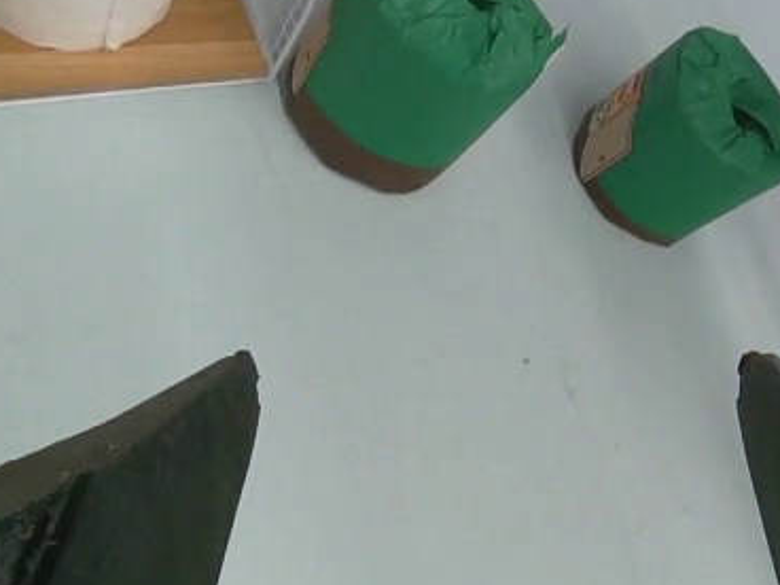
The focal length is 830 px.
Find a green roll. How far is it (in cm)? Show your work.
Location: (696, 134)
Edges: (599, 208), (771, 80)
Span in pixels = √((771 − 599)² + (208 − 80)²) = 214 px
Physical span ≈ 14.3 cm
Depth = focal length × physical span ÷ span in pixels = 830 × 14.3 ÷ 214 = 55.5 cm
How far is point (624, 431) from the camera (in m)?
0.527
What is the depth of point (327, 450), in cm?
41.8
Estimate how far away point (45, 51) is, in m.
0.401
